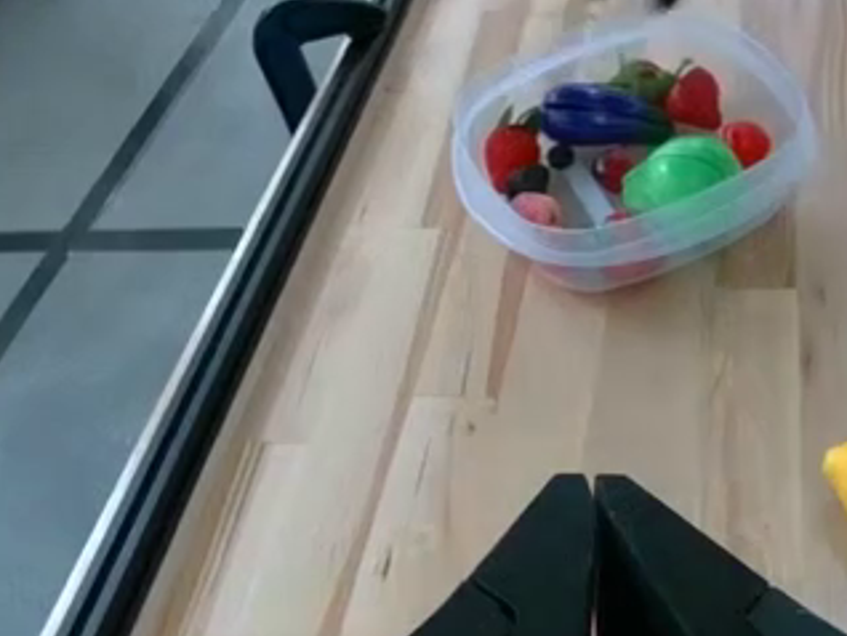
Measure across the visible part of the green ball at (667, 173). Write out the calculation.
Real span ≈ 5.3 cm
Edge pixels: (625, 192), (728, 147)
Apparent span = √((728 - 625)² + (192 - 147)²) = 112 px
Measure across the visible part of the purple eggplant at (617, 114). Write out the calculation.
Real span ≈ 6.4 cm
Edge pixels: (544, 114), (661, 114)
Apparent span = 661 - 544 = 117 px
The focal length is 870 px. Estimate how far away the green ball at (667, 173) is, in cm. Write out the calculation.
Distance = focal length × real span / apparent span = 870 × 5.3 / 112 = 41.2 cm
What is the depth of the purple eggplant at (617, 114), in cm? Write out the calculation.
Distance = focal length × real span / apparent span = 870 × 6.4 / 117 = 47.6 cm
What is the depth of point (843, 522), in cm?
33.5
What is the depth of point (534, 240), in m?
0.413
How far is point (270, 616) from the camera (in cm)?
35.8
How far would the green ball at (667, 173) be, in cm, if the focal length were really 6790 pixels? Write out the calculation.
Distance = focal length × real span / apparent span = 6790 × 5.3 / 112 = 321.3 cm
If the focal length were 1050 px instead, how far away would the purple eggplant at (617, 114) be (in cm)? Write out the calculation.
Distance = focal length × real span / apparent span = 1050 × 6.4 / 117 = 57.4 cm
